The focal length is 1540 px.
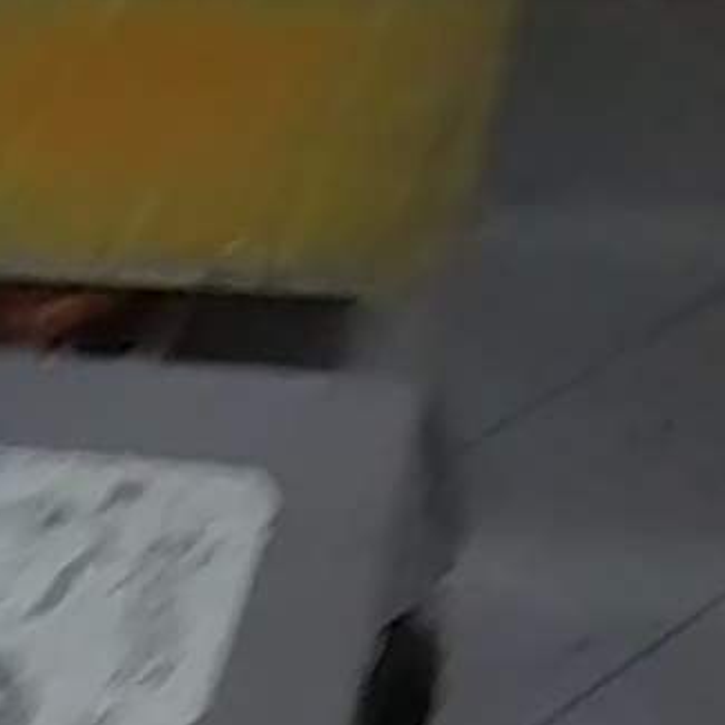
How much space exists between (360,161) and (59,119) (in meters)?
0.233

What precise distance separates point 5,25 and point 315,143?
30.2 cm

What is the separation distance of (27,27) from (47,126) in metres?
0.095

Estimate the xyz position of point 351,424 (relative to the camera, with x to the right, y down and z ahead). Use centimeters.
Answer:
(-0.6, 3.3, 84.5)

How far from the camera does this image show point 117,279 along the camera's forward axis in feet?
3.060

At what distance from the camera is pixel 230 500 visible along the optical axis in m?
0.768

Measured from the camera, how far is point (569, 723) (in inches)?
66.08

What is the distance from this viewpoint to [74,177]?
1.077 m

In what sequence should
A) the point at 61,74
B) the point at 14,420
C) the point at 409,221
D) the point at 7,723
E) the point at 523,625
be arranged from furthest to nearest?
the point at 523,625 → the point at 61,74 → the point at 409,221 → the point at 14,420 → the point at 7,723

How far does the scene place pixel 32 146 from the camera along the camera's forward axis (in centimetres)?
108.3

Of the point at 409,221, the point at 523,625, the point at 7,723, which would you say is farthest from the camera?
the point at 523,625

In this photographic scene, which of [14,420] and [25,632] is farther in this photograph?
[14,420]

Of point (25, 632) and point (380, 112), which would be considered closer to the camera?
point (25, 632)

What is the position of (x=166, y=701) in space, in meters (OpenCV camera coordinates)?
(-0.083, 0.144, 0.684)

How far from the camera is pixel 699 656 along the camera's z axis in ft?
5.468

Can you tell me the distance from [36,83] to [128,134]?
0.092 meters

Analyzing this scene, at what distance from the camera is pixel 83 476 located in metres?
0.773

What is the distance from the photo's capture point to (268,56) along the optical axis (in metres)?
0.965

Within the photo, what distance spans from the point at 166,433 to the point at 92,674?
20.5cm

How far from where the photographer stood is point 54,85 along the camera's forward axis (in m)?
1.080

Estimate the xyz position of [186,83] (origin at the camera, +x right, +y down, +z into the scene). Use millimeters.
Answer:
(-116, -183, 1015)

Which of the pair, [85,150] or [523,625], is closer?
[85,150]

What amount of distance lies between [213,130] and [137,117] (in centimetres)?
6.3
